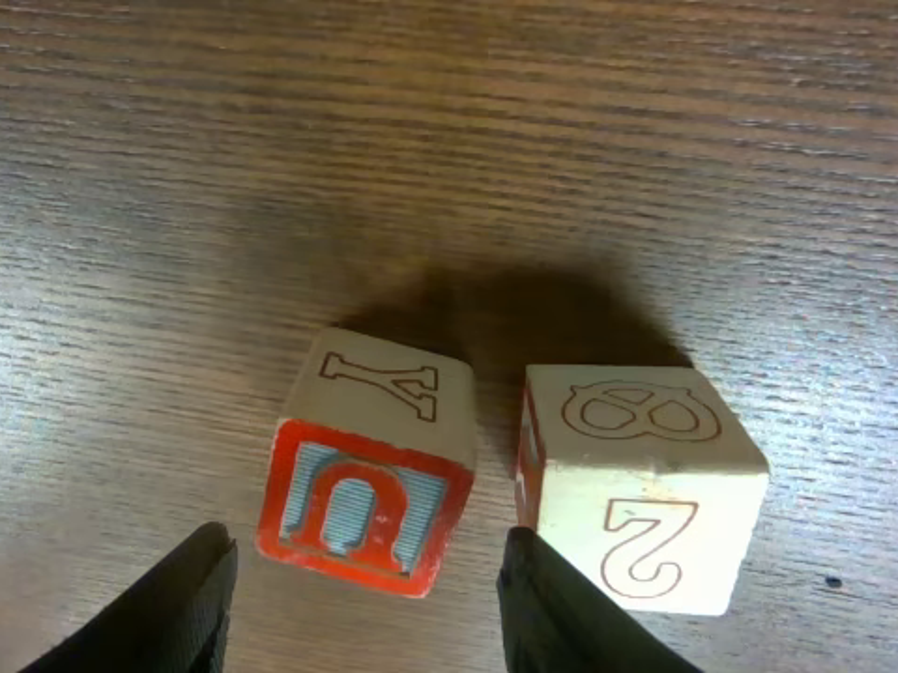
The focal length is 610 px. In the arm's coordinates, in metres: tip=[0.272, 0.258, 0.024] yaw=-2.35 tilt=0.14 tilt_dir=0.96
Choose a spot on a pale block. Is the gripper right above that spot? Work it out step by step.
Pale block: at (375, 442)
Spot straight below the gripper: (362, 555)
Error right in the image: about 0.001 m
Error up in the image: about 0.019 m
Image right, in the arm's axes = (cos(yaw), sin(yaw)) = (cos(-2.35), sin(-2.35)) = (-0.703, -0.711)
Image up, in the arm's axes = (-sin(yaw), cos(yaw)) = (0.711, -0.703)
Move = error right * image right + error up * image up = 0.001 * (-0.703, -0.711) + 0.019 * (0.711, -0.703) = (0.013, -0.014) m
New position = tip + move = (0.272, 0.258) + (0.013, -0.014) = (0.285, 0.244) m
Distance to move = sqrt(0.013^2 + (-0.014)^2) = 0.019 m
Lined up (within 0.02 m)? 0.019 < 0.02, so yes
